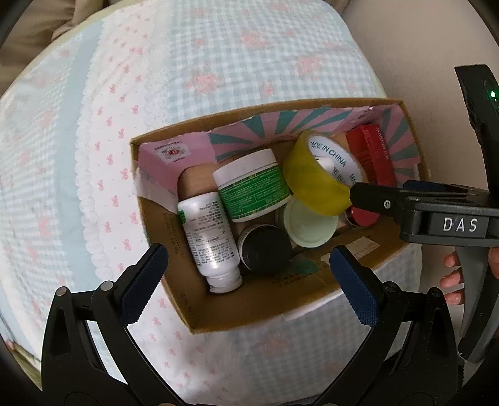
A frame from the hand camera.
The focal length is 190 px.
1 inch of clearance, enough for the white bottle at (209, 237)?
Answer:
No.
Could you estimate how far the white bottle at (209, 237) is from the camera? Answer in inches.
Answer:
Roughly 7.0 inches.
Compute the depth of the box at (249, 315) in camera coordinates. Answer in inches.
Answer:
Roughly 5.5 inches.
